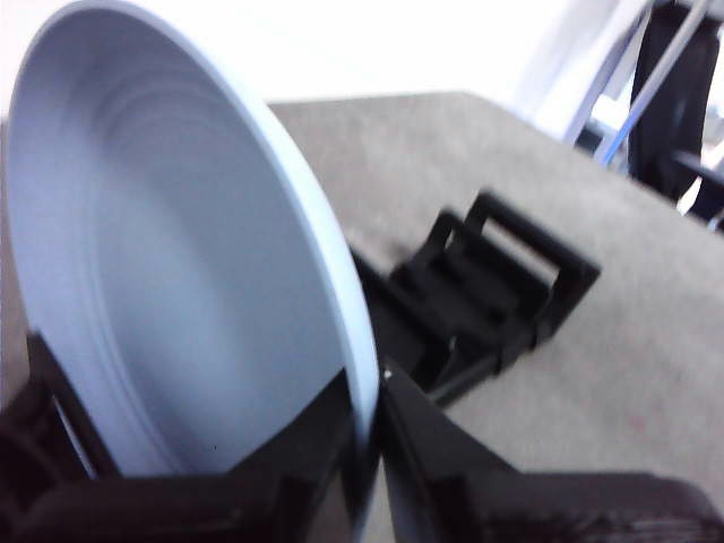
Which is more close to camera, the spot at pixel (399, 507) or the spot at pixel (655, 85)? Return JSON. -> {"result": "spot at pixel (399, 507)"}
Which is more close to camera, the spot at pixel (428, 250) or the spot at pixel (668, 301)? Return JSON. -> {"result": "spot at pixel (428, 250)"}
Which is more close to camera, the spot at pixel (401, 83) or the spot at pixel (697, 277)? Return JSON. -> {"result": "spot at pixel (697, 277)"}
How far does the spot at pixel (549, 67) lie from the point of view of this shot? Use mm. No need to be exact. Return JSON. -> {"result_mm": 1083}
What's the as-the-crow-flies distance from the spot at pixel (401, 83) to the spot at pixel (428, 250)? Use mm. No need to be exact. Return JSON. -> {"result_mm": 460}
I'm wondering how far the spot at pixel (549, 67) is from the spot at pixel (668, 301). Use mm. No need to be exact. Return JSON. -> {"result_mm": 721}
